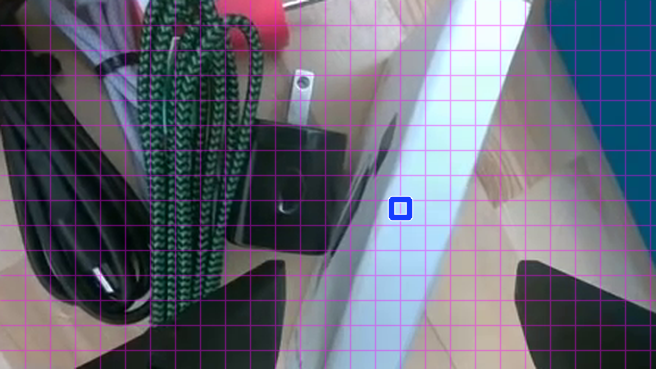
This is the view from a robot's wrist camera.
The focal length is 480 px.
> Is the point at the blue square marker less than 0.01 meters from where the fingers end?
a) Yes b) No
b) No
